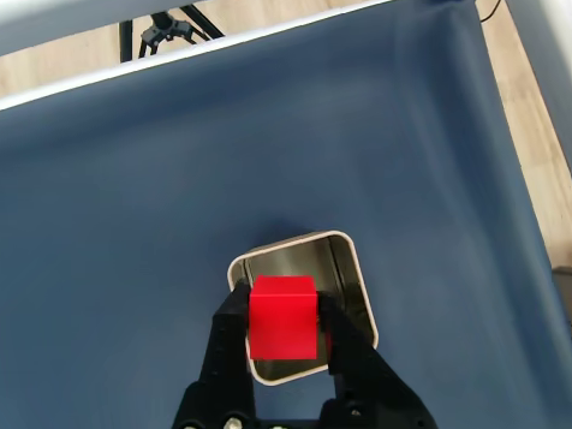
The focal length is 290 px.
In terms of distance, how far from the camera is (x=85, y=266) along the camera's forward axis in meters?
0.226

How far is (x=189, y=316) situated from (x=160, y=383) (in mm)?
53

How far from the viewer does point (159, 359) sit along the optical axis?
220 mm

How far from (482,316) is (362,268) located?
0.334 feet

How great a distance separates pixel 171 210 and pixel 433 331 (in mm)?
224

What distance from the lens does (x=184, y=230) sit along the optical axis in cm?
23.0

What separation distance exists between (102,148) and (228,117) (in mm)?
101

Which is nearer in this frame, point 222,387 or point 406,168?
point 222,387

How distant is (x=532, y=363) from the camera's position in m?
0.222

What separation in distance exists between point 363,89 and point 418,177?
85mm

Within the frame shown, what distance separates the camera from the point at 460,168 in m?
0.238

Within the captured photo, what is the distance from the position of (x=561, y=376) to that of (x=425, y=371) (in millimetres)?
110

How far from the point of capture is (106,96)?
0.239 metres

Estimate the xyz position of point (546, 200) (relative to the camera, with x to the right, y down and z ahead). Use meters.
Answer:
(0.813, -0.044, 0.902)

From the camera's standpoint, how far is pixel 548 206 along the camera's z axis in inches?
35.43

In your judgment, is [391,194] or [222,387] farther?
[391,194]

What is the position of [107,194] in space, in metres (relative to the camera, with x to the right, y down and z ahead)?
(-0.137, -0.015, 0.232)

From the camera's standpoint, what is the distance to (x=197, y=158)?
0.775ft

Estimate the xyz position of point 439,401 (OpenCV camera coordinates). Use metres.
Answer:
(0.118, 0.144, 0.219)

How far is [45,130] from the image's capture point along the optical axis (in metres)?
0.235
